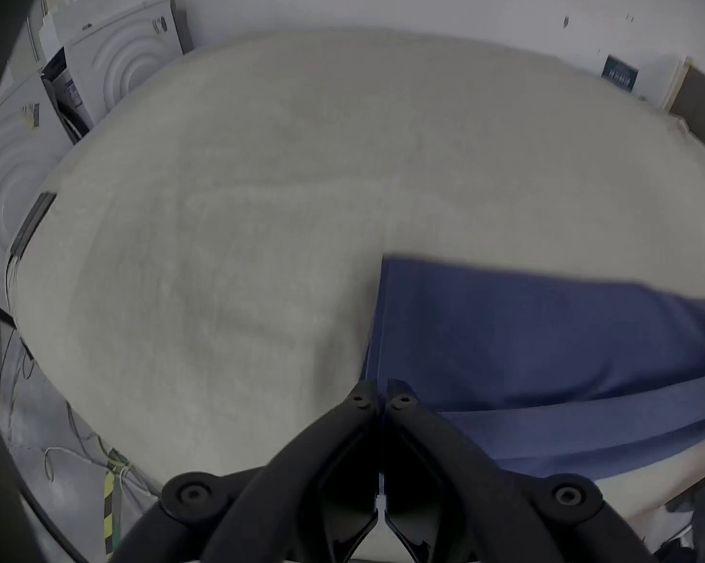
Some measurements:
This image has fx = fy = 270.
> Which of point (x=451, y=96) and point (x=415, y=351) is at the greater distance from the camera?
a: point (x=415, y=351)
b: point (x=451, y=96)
b: point (x=451, y=96)
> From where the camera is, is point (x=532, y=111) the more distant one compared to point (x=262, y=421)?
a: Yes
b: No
a: Yes
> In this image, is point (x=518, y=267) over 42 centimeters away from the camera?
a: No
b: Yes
a: No
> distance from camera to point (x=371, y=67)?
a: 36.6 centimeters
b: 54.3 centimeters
a: 36.6 centimeters
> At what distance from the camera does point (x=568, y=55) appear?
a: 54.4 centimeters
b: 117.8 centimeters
a: 54.4 centimeters
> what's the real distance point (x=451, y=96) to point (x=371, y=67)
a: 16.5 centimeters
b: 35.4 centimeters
a: 16.5 centimeters
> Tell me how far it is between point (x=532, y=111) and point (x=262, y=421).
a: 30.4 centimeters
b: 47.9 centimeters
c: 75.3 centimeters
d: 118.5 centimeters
b: 47.9 centimeters
